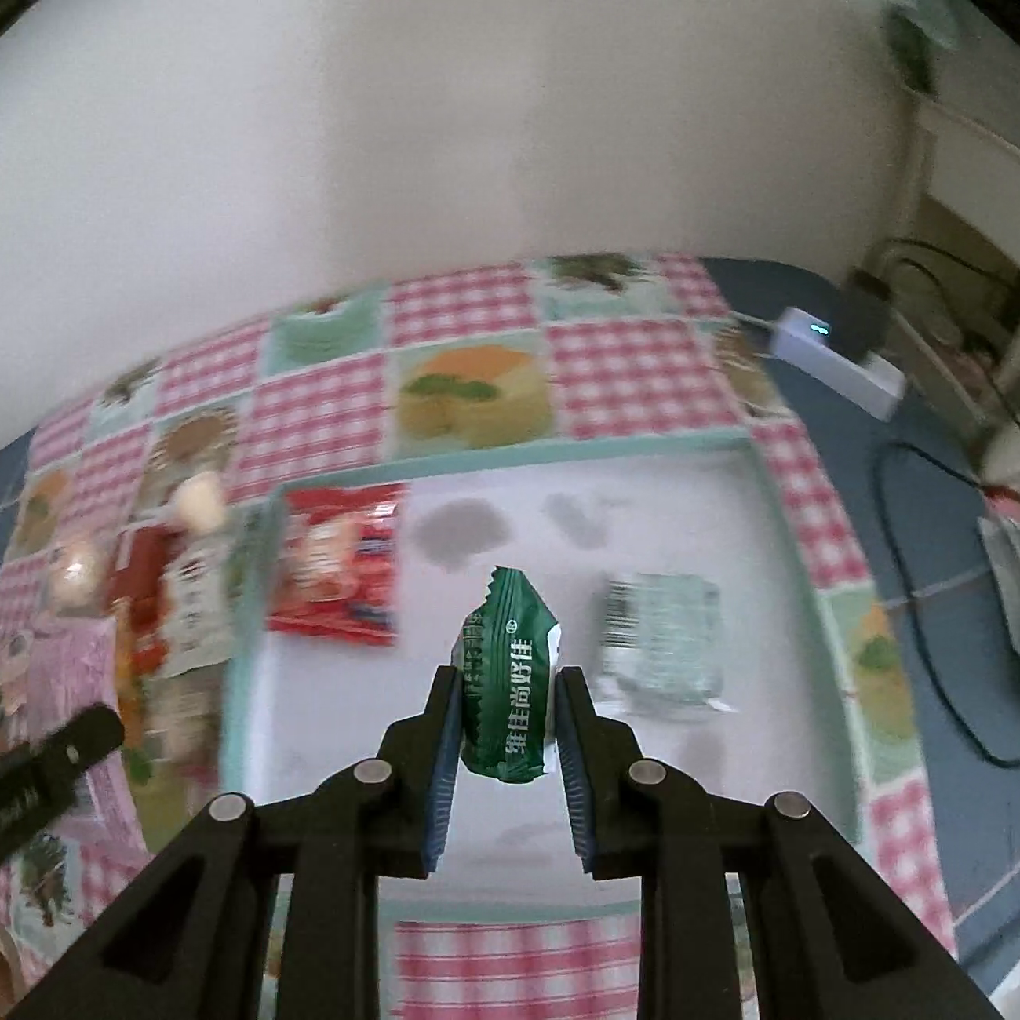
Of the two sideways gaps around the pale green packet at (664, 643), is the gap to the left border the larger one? yes
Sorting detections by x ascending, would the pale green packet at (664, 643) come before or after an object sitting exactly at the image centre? after
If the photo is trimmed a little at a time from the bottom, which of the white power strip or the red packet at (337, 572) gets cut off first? the red packet
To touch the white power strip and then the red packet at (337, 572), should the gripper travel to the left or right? left
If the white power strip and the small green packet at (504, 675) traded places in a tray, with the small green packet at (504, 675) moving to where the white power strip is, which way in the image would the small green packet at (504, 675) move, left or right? right
